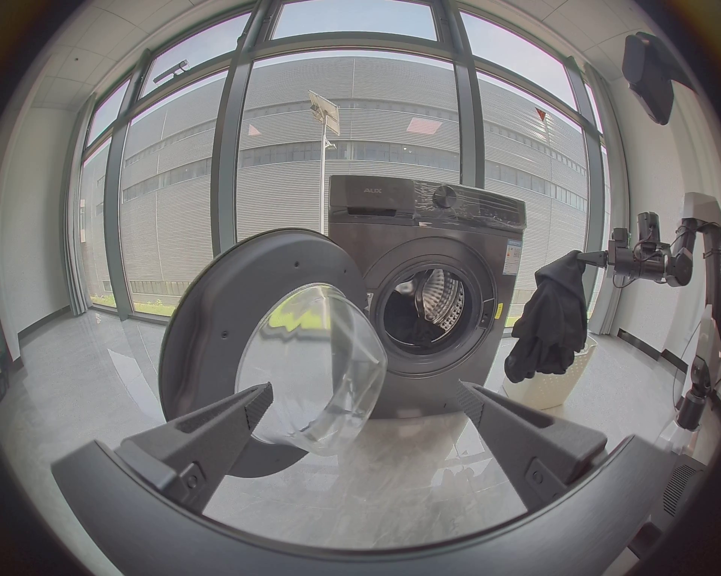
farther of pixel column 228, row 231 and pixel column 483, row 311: Pixel column 228, row 231.
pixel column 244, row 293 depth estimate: 19.8 centimetres.
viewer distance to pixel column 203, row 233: 104.9 centimetres.
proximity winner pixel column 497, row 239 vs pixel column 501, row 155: Pixel column 497, row 239.
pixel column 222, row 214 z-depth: 96.1 centimetres.
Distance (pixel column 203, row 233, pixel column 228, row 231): 23.6 centimetres.
